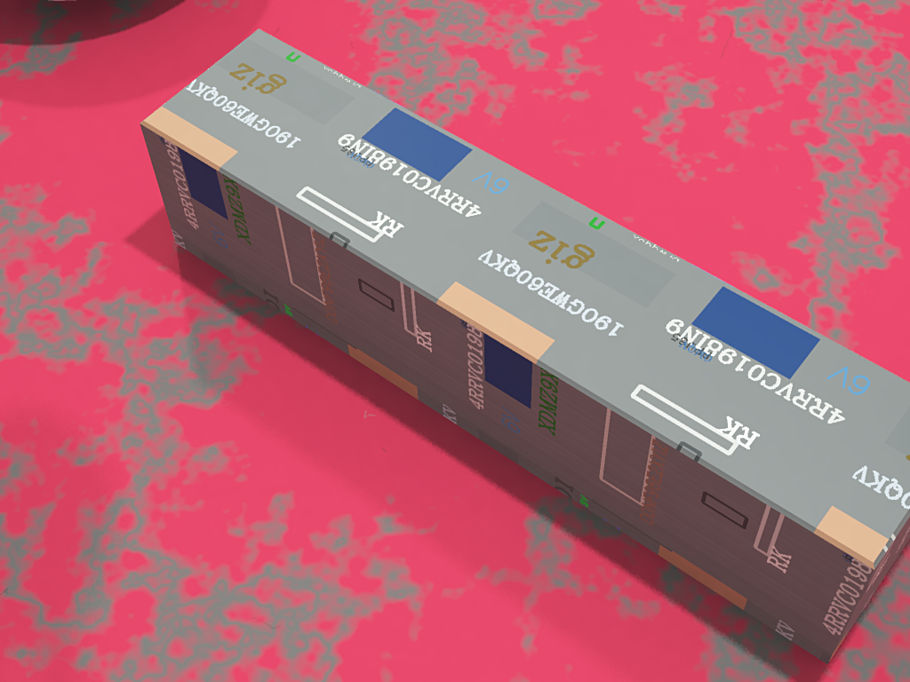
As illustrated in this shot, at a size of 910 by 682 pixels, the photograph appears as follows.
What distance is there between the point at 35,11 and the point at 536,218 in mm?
207

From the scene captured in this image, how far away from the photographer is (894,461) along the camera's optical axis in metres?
0.269

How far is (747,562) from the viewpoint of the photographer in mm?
285

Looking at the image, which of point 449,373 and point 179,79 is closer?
point 449,373

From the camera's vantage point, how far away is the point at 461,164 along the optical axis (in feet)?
1.048

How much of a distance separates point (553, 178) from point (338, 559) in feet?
0.426

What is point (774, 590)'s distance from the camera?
0.286 meters

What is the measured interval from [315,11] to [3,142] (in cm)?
10.3

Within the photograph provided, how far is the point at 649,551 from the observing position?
12.23 inches

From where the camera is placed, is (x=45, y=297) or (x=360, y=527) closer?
(x=360, y=527)

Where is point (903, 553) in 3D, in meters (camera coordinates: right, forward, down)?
(0.102, 0.308, 0.049)

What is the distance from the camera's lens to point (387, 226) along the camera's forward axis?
1.013 ft

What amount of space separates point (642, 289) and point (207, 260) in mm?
127

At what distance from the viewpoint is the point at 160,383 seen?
1.122 ft

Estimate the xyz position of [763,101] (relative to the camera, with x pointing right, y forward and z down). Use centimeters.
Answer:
(9.0, 39.5, -7.0)

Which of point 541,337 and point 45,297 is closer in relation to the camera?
point 541,337

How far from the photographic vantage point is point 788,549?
271 millimetres
